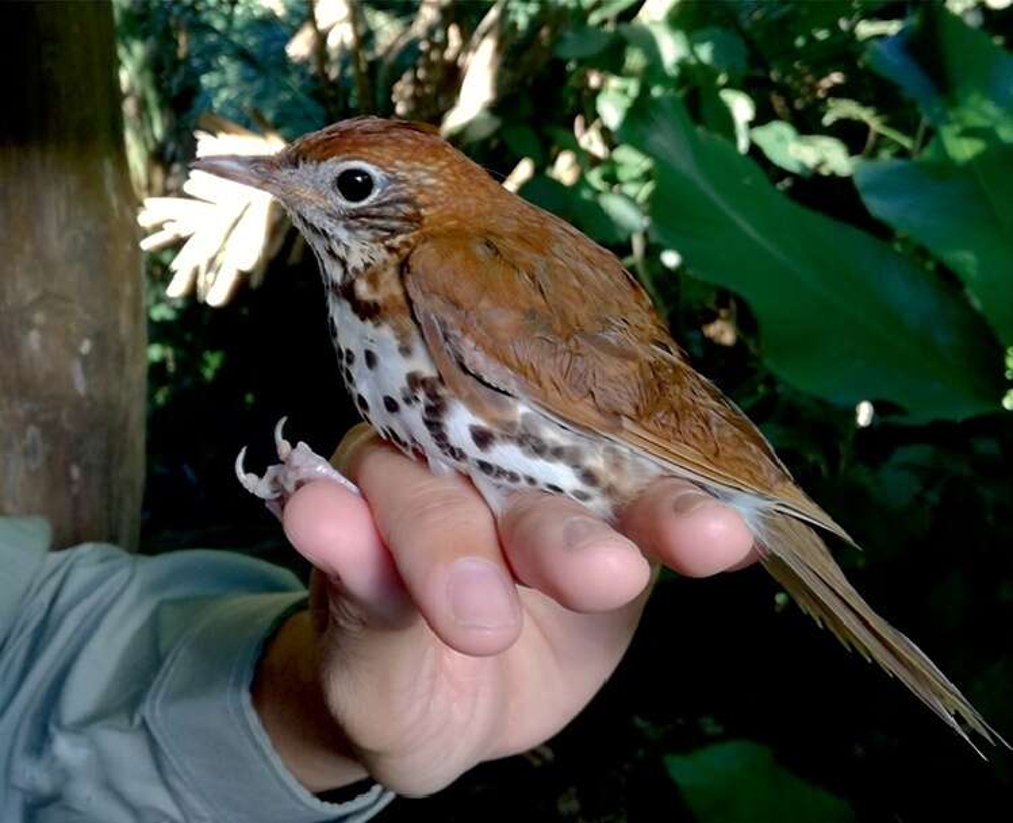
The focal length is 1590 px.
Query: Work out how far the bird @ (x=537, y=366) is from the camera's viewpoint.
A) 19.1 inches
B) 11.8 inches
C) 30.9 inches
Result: B
